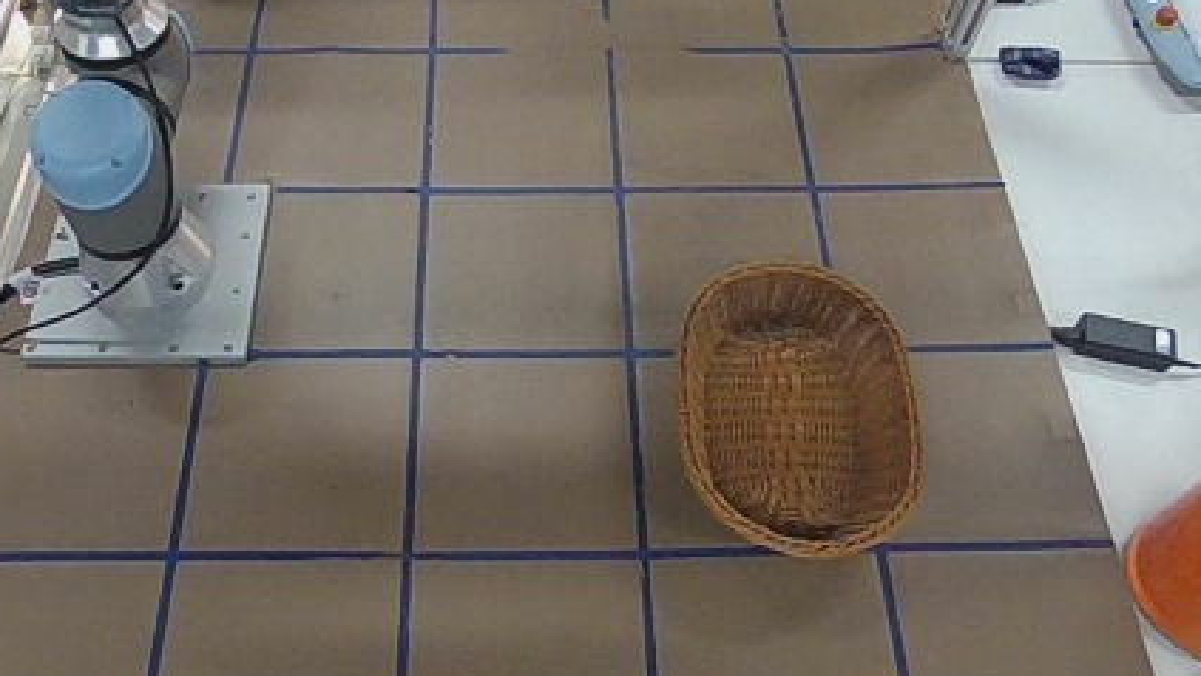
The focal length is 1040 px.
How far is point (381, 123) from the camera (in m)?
1.357
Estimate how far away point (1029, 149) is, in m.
1.434
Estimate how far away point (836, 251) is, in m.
1.253
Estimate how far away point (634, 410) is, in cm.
114.6
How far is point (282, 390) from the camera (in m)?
1.160
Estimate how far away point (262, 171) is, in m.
1.312
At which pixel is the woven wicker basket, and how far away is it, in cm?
(799, 382), 114.1 cm
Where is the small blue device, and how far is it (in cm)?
(1023, 61), 149.3 cm
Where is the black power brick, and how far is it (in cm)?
(1091, 333), 126.5 cm
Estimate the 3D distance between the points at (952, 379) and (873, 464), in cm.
16.9
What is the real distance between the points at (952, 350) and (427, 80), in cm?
75.0
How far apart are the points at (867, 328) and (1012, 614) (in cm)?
32.6
